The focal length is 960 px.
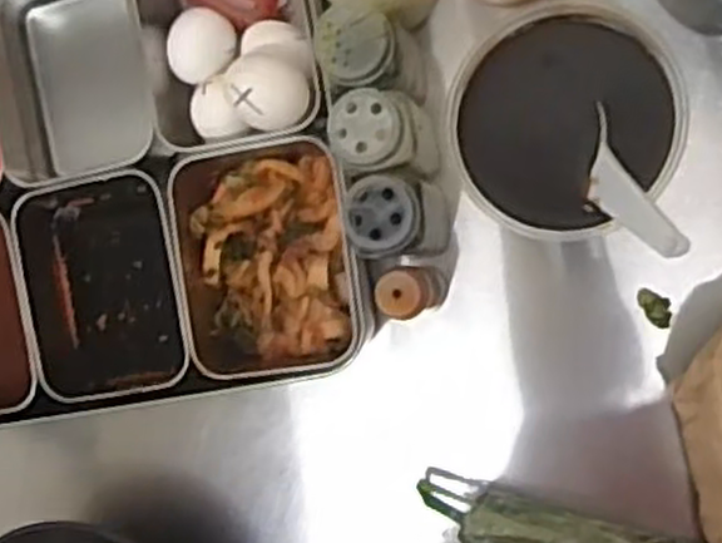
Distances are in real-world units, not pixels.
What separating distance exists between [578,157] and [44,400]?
1.172 feet

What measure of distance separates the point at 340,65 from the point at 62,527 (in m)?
0.358

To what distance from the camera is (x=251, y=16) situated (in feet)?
1.986

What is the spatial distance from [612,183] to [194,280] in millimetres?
255

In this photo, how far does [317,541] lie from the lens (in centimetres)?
112.4

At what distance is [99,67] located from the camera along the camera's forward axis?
2.203ft

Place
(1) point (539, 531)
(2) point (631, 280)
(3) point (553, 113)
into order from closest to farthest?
(3) point (553, 113), (1) point (539, 531), (2) point (631, 280)

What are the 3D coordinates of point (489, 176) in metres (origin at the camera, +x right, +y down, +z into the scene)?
(0.066, -0.048, 0.505)

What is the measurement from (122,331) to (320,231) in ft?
0.486

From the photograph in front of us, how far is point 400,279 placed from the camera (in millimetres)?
524

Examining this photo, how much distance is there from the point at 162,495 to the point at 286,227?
0.209 metres

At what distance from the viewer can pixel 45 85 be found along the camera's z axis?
651 millimetres

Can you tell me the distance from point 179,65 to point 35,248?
0.149 metres

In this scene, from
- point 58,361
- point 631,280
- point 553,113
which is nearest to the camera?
point 553,113

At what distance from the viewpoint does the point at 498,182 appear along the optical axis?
0.505m

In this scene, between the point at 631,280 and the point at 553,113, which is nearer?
the point at 553,113

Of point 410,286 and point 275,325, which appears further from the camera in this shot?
point 275,325

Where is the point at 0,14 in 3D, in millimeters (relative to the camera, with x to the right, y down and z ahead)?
(-231, -163, 629)

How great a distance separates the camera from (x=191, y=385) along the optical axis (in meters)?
0.580

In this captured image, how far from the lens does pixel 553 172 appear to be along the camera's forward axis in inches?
19.71

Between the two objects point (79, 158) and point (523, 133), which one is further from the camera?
point (79, 158)

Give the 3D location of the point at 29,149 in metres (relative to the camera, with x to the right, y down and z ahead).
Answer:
(-0.216, -0.078, 0.633)

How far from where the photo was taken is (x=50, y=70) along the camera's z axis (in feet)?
2.138
